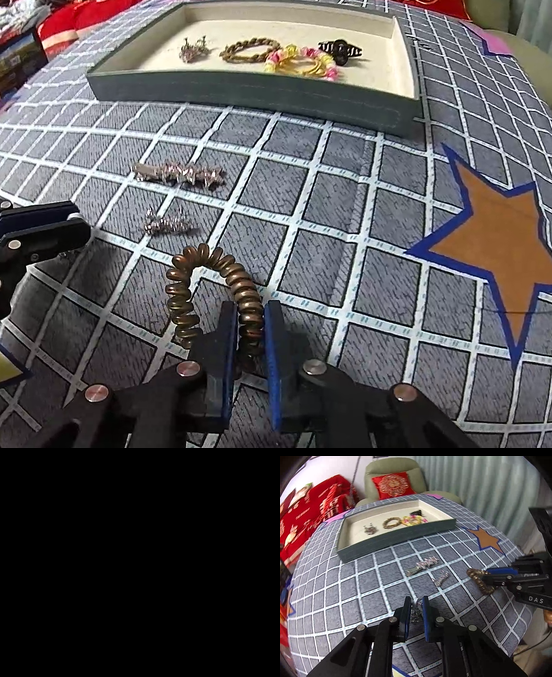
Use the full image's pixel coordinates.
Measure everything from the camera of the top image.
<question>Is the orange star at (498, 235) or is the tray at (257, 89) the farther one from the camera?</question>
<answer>The tray</answer>
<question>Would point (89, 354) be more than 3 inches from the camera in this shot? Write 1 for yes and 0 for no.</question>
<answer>1</answer>
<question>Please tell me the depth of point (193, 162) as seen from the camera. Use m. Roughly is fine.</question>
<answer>0.19 metres</answer>
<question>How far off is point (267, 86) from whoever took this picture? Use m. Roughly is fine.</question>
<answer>0.20 metres</answer>
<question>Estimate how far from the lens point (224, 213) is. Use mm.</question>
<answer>171 millimetres</answer>
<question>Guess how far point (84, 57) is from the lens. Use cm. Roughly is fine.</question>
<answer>33 centimetres</answer>
